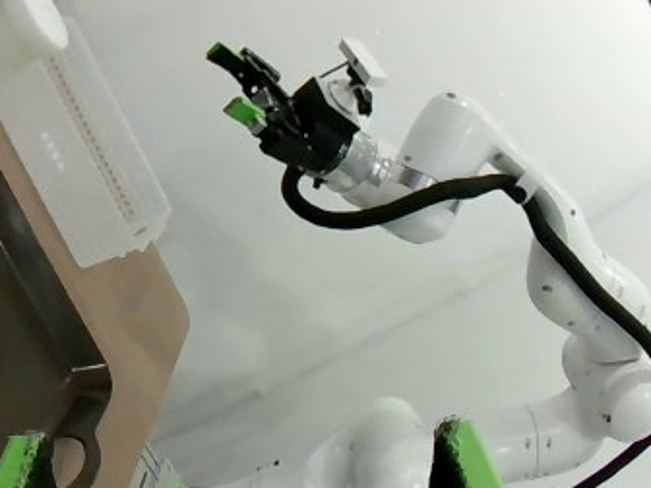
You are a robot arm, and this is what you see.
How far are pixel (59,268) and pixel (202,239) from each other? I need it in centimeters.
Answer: Measured in 3D, the distance from pixel (59,268) to pixel (202,239) is 88.1 cm.
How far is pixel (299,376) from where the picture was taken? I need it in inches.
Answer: The z-distance from the camera to pixel (299,376) is 65.4 in.
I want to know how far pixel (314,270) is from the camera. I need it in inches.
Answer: The distance between the lens and pixel (314,270) is 62.5 in.
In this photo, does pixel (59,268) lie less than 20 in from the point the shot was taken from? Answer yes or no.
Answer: no
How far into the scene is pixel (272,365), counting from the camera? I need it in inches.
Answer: Looking through the camera, pixel (272,365) is about 64.8 in away.
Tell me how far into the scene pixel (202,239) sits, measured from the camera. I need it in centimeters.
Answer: From the lens, pixel (202,239) is about 154.0 cm away.
